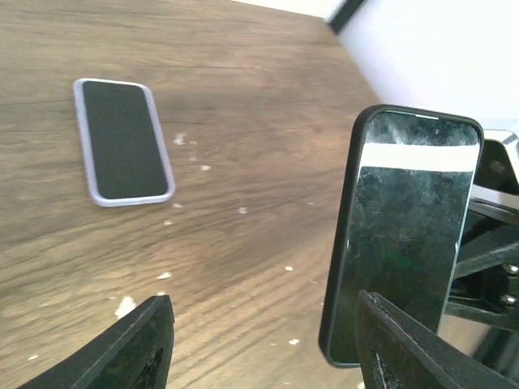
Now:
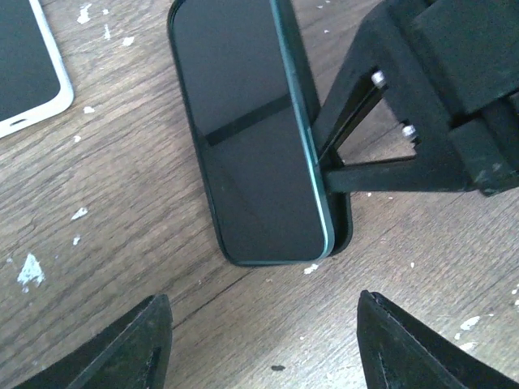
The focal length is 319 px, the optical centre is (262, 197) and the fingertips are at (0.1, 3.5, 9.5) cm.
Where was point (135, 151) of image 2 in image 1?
[203, 243]
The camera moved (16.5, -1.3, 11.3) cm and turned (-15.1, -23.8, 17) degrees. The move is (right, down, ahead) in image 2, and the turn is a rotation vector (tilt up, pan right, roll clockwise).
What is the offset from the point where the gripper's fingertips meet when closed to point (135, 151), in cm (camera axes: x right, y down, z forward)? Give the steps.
In image 1: (203, 243)
Lens distortion: small
Without the rotation = (203, 243) rotated by (15.1, 23.8, -17) degrees = (340, 154)
Parallax in x = 340 − 135 = 205 px
Pixels from centre = 340 − 262 = 78 px
Depth = (focal length × move right − pixels from centre × move ahead) ÷ parallax = (319 × 16.5 − 78 × 11.3) ÷ 205 = (5263.5 − 881.4) ÷ 205 = 4382.1 ÷ 205 = 21.4 cm
Right of the camera = (x − centre x) × depth ÷ focal length = (135 − 262) × 21.4 ÷ 319 = -8.5 cm
Down from the camera = (y − centre y) × depth ÷ focal length = (151 − 197) × 21.4 ÷ 319 = -3.1 cm
From the fingertips = (right, down, depth) − fingertips = (-8.5, -3.1, 21.4) − (0.1, 3.5, 9.5) = (-8.6, -6.6, 11.9) cm
Would closing now pinch that exact spot? no
